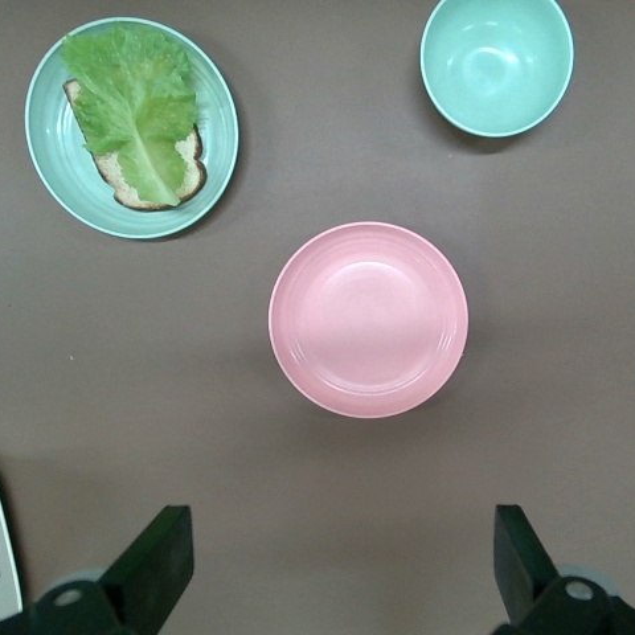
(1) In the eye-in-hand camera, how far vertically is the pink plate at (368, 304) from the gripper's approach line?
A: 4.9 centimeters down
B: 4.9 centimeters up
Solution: B
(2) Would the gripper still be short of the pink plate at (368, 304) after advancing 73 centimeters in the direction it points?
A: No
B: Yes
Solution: A
